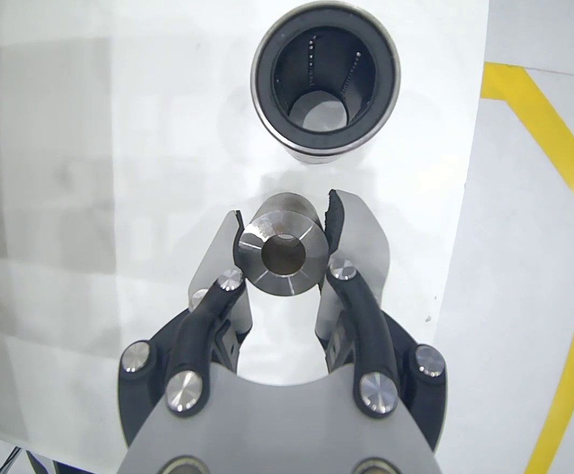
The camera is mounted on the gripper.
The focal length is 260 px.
Q1. Work out how far the larger metal bearing sleeve near (x=325, y=99) is from the camera's viewpoint. (in inches) A rough figure will do.
A1. 6 in.

Q2. What's the camera's distance to point (x=31, y=198)? (in inches) A rough figure will do.
A2. 7 in.

Q3. Which is at less depth: the small steel bushing near (x=284, y=257) or point (x=466, y=61)?
A3. The small steel bushing near (x=284, y=257).

Q4. Which has more distance from the camera: point (x=300, y=95) or point (x=317, y=140)?
A4. Point (x=300, y=95).

Q5. Which one's nearer, point (x=63, y=247) or point (x=441, y=80)?
A5. Point (x=441, y=80).

Q6. What depth does the camera see point (x=452, y=153) at? (in inches) A rough figure will do.
A6. 6 in.

Q7. Kindly provide the distance between the small steel bushing near (x=284, y=257) and the larger metal bearing sleeve near (x=325, y=99). (in inches) A rough figure will do.
A7. 4 in.

